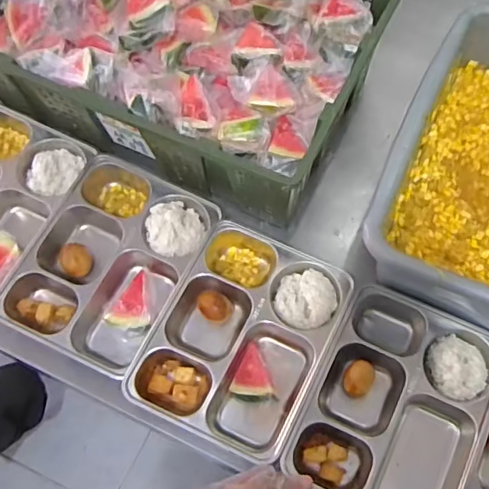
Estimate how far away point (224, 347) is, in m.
0.673
